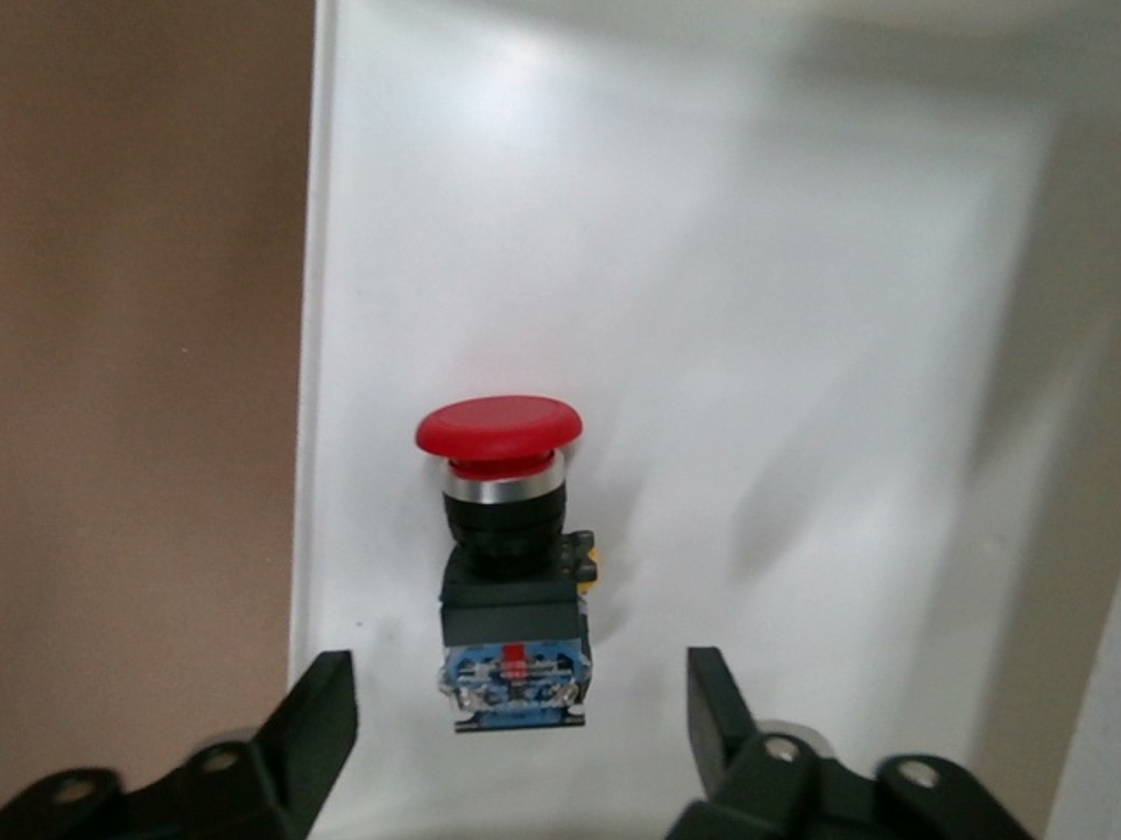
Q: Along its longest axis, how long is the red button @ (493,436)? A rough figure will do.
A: Estimated 5 centimetres.
